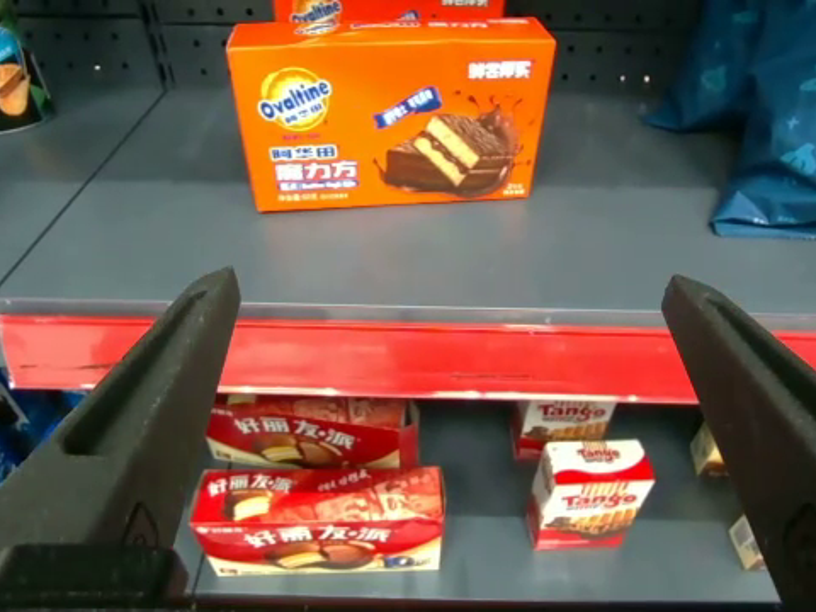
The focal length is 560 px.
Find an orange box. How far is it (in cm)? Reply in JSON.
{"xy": [393, 107], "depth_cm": 32.5}
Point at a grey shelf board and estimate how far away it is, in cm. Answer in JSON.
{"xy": [566, 255], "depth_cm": 33.5}
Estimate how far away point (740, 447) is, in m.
0.095
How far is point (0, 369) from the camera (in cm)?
31.7
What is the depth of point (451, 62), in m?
0.312
